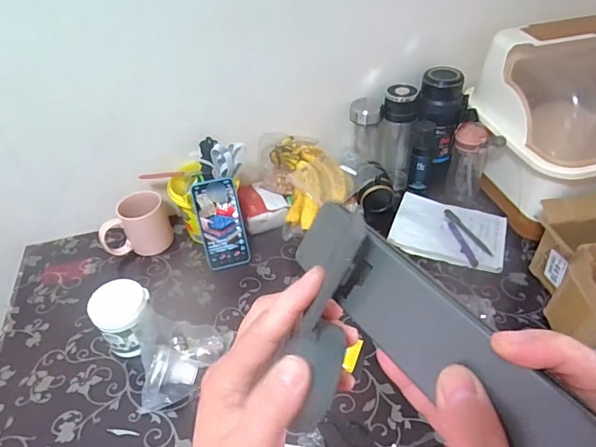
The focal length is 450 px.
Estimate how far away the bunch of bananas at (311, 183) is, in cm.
87.8
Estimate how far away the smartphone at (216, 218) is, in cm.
83.9
